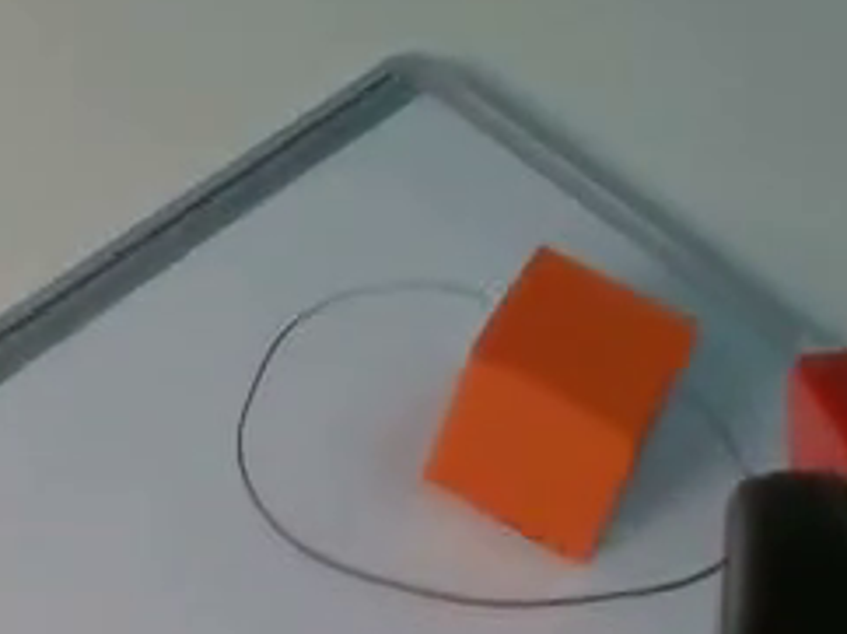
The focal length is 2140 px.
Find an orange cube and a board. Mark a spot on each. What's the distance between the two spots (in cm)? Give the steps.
Orange cube: at (572, 369), depth: about 54.8 cm
Board: at (19, 597), depth: about 52.5 cm
Gap across the image: about 14.4 cm
Depth gap = 54.8 - 52.5 = 2.3 cm
Distance = sqrt(gap across the image^2 + depth gap^2) = sqrt(14.4^2 + 2.3^2) = 14.6 cm
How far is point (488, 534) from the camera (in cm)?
57.4
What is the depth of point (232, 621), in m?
0.53
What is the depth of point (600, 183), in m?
0.69
